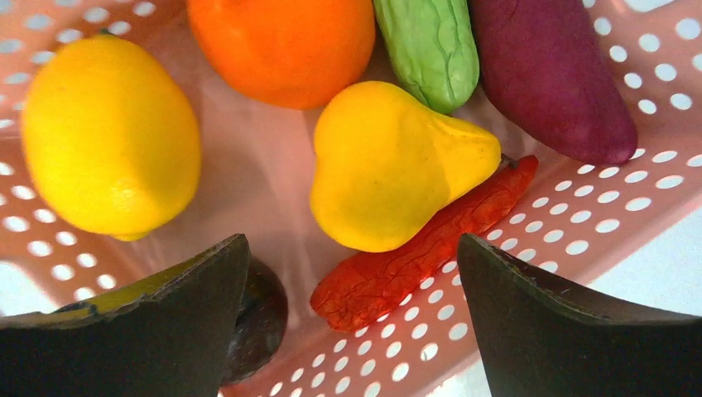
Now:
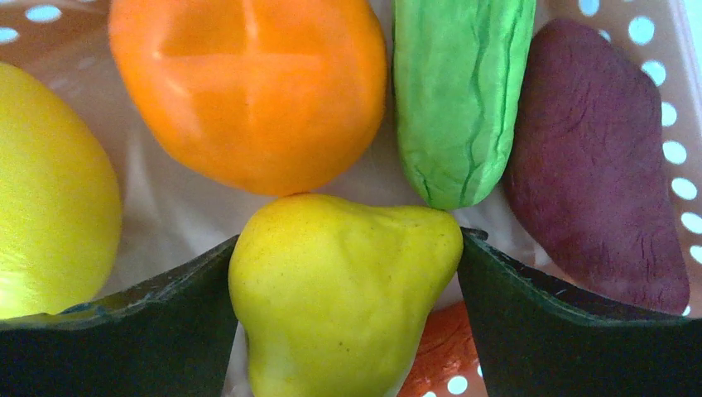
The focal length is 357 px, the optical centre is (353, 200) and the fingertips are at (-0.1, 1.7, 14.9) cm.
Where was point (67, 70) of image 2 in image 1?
[166, 45]
